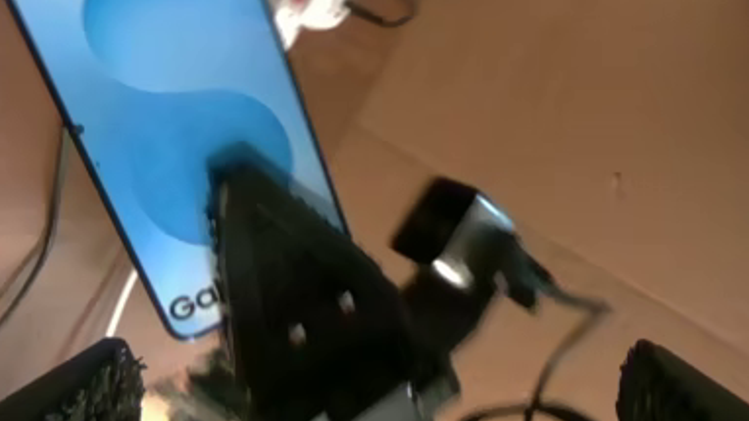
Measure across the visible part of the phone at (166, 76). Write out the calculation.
Actual size: about 7.4 cm
Edge pixels: (66, 123), (274, 26)
Size in the image = sqrt((274 - 66)^2 + (123 - 26)^2) = 230 px
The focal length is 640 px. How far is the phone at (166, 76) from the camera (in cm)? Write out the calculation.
Distance = focal length * actual size / size in the image = 640 * 7.4 / 230 = 20.6 cm
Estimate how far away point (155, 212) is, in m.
0.215
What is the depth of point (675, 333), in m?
0.813
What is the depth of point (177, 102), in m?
0.212
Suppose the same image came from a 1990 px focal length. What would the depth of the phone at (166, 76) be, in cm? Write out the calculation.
Distance = focal length * actual size / size in the image = 1990 * 7.4 / 230 = 64.0 cm
